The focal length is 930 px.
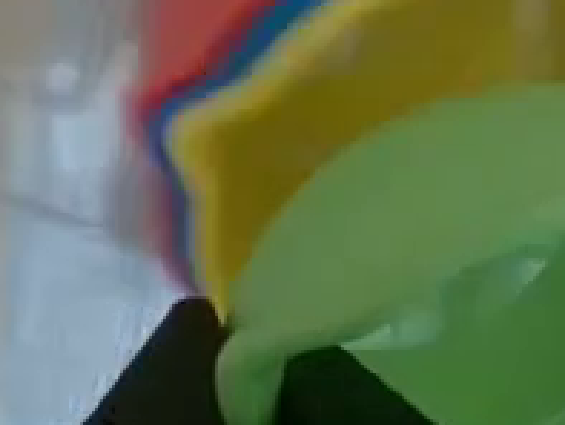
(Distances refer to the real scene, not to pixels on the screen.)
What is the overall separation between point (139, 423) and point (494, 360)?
72 mm

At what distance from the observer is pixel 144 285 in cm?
21.3

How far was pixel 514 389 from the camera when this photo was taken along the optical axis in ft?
0.443

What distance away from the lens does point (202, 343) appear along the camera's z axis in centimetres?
9.3

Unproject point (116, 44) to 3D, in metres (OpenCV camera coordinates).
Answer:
(-0.032, -0.032, 0.172)

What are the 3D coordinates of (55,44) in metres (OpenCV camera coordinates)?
(-0.043, -0.032, 0.169)

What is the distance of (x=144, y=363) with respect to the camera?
8.6 cm

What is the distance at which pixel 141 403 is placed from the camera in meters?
0.077

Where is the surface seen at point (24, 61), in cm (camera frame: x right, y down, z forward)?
(-4.9, -2.8, 17.0)

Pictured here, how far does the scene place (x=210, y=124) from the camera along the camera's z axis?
0.110 meters

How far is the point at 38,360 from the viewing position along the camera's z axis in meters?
0.221

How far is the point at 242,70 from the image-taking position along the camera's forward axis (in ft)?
0.355

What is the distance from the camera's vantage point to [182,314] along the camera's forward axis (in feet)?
0.329
